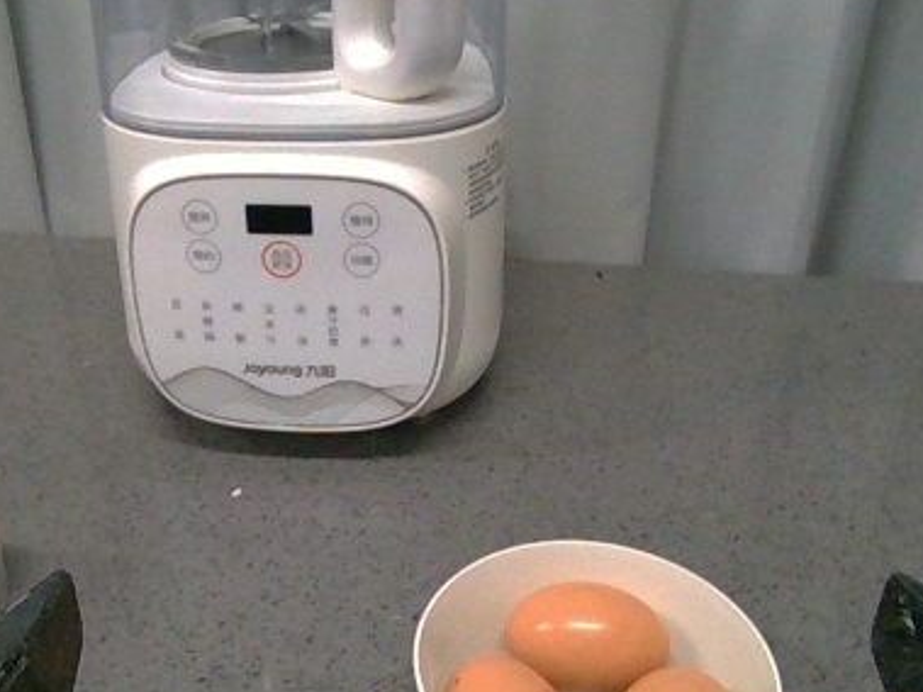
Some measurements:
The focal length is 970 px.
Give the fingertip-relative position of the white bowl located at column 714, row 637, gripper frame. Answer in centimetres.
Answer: 10.9 centimetres to the right, then 17.8 centimetres down, then 17.3 centimetres forward
